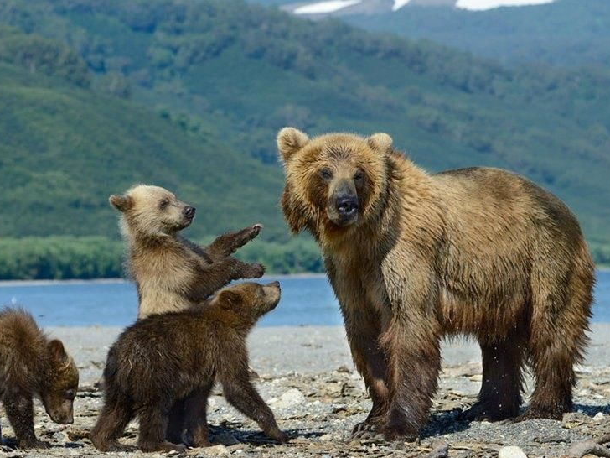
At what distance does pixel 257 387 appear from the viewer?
2496cm

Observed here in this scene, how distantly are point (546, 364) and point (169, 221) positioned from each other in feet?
8.78

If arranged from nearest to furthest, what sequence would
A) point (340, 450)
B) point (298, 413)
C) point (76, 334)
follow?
point (340, 450) < point (298, 413) < point (76, 334)

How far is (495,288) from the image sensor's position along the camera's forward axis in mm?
19010

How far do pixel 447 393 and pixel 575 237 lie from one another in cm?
363

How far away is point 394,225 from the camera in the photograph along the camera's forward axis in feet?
59.7

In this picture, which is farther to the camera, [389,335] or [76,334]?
[76,334]

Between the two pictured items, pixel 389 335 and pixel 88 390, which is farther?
pixel 88 390

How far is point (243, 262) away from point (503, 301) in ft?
6.86

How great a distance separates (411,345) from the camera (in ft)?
59.1

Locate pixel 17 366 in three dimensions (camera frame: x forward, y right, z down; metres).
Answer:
(18.31, -1.74, 0.83)

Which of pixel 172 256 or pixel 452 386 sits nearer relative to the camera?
pixel 172 256

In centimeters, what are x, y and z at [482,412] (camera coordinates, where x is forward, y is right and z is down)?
(1985, 116, 120)

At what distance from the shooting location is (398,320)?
18.1m

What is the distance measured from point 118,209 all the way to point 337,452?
12.7 ft

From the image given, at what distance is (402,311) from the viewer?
18.1 m

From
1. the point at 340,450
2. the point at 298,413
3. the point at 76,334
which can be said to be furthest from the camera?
the point at 76,334

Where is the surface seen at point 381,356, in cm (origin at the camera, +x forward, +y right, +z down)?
(1884, 48, 79)

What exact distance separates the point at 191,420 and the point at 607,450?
3.08 m

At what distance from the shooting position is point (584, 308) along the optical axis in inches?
775

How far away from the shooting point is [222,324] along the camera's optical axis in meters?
18.1

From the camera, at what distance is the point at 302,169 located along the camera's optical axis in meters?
18.1

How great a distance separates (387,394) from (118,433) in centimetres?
185
